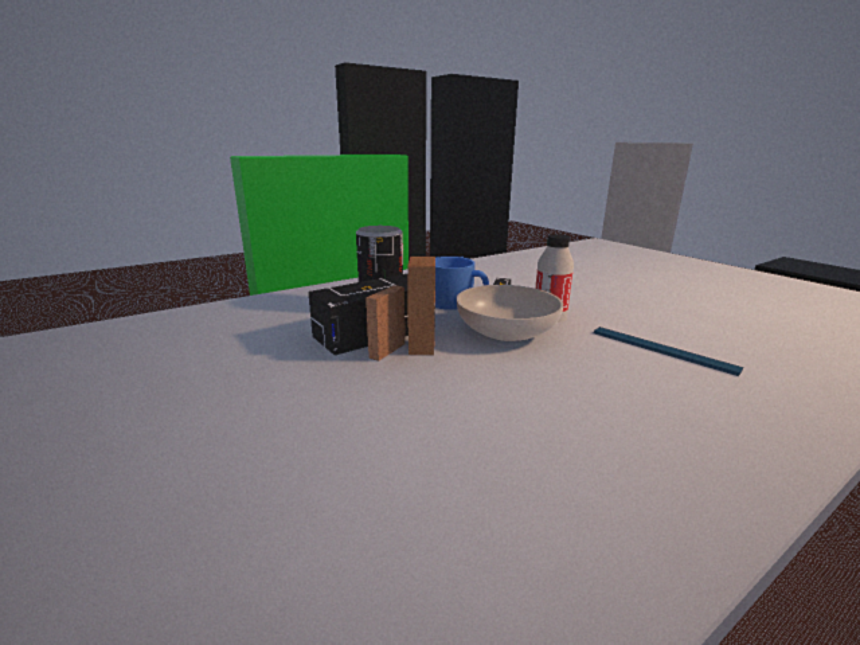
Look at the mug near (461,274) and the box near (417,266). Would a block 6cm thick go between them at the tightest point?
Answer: Yes.
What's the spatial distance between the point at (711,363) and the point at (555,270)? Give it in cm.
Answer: 22
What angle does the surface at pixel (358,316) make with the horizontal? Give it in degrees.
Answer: 90
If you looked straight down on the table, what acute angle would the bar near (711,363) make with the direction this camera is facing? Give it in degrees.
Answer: 46
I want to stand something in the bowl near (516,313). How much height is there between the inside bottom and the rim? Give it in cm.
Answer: 4
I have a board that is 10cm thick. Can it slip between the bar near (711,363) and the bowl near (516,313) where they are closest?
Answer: No.
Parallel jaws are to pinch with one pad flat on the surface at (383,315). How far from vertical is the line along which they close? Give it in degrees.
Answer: 90
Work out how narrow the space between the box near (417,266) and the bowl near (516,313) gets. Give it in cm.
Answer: 3
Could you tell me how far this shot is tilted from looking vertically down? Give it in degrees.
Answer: 68
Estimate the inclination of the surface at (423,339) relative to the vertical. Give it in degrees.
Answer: 0
